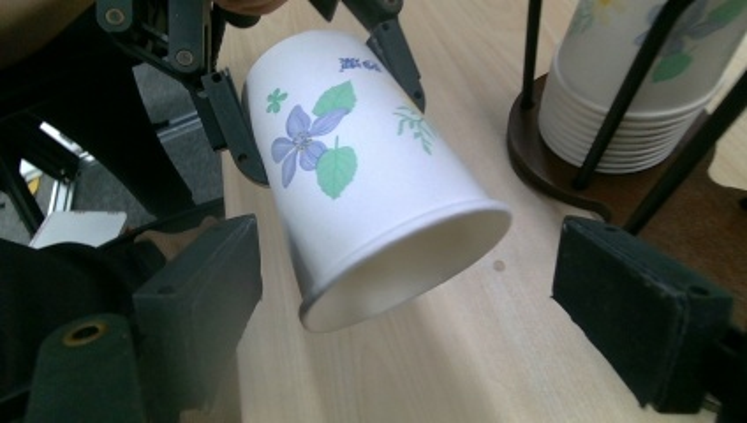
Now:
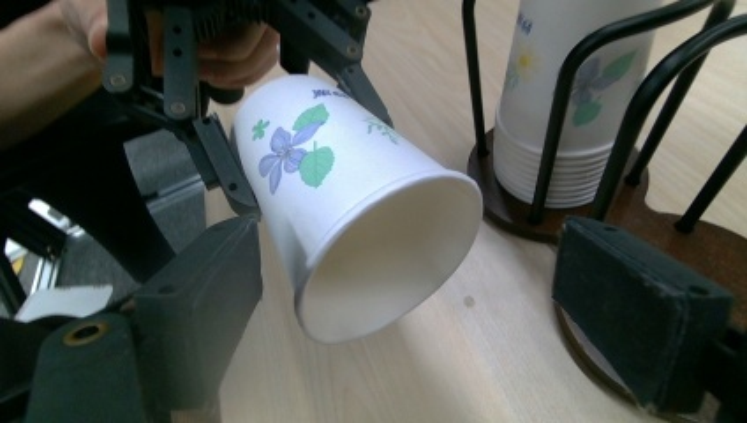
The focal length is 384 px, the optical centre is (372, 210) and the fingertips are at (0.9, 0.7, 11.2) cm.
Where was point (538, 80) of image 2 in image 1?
[621, 21]
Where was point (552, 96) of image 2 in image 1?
[636, 46]
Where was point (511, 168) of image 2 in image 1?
[562, 125]
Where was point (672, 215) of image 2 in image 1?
[738, 191]
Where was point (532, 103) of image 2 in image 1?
[607, 52]
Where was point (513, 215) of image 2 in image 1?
[556, 178]
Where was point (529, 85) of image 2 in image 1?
[607, 28]
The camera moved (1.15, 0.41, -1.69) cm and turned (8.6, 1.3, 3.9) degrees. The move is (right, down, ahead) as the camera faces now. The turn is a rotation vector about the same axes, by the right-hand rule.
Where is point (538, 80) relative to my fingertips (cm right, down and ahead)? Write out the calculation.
Same point in image 1: (621, 21)
Lens distortion: small
Corrected for the turn = (621, 21) rotated by (-8.6, -1.3, -3.9) degrees = (584, 75)
Disparity in x = 584 - 538 = 46 px
Pixels from centre = 584 - 372 = 212 px
Depth = (focal length × move right - pixels from centre × move ahead) / disparity = (384 × 1.15 - 212 × (-1.69)) / 46 = (441.6 - (-358.28)) / 46 = 799.88 / 46 = 17.4 cm
Right of the camera = (x - centre x) × depth / focal length = (538 - 372) × 17.4 / 384 = 7.5 cm
Down from the camera = (y - centre y) × depth / focal length = (80 - 210) × 17.4 / 384 = -5.9 cm
From the fingertips = (right, down, depth) - fingertips = (7.5, -5.9, 17.4) - (0.9, 0.7, 11.2) = (6.6, -6.6, 6.2) cm
Between the fingers? no
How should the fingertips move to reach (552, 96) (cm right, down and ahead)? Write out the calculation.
Same point in image 1: (636, 46)
Lens distortion: small
Corrected for the turn = (636, 46) rotated by (-8.6, -1.3, -3.9) degrees = (601, 97)
Disparity in x = 601 - 552 = 49 px
Pixels from centre = 601 - 372 = 229 px
Depth = (focal length × move right - pixels from centre × move ahead) / disparity = (384 × 1.15 - 229 × (-1.69)) / 49 = (441.6 - (-387.01)) / 49 = 828.61 / 49 = 16.9 cm
Right of the camera = (x - centre x) × depth / focal length = (552 - 372) × 16.9 / 384 = 7.9 cm
Down from the camera = (y - centre y) × depth / focal length = (96 - 210) × 16.9 / 384 = -5.0 cm
From the fingertips = (right, down, depth) - fingertips = (7.9, -5.0, 16.9) - (0.9, 0.7, 11.2) = (7.0, -5.7, 5.7) cm
Between the fingers? no
